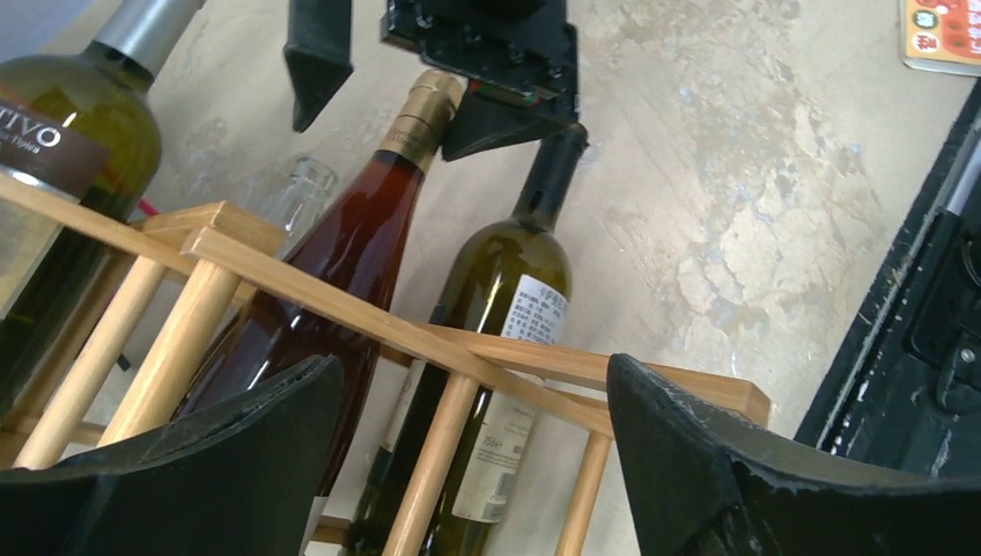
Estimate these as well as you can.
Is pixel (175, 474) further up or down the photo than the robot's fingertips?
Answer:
down
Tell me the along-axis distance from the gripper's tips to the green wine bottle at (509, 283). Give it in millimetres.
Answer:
~97 millimetres
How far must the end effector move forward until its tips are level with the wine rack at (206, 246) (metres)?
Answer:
~0.019 metres
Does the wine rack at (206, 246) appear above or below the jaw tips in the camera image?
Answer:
above
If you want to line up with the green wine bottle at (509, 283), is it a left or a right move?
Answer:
right
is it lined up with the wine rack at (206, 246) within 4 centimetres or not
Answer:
nope
